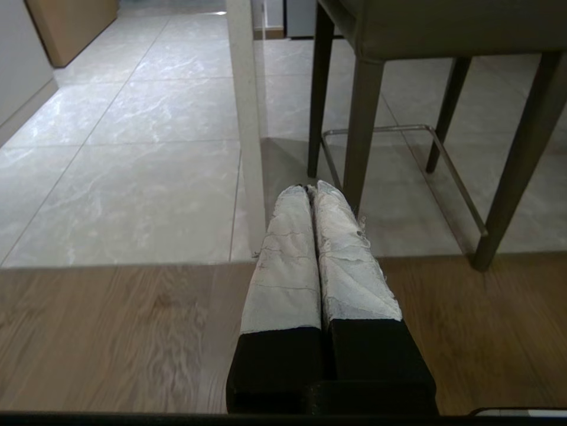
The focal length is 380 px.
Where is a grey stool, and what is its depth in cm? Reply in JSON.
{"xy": [393, 30], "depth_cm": 57.4}
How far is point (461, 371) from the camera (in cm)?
79.4
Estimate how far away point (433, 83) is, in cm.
182.8
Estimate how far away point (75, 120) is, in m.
1.63
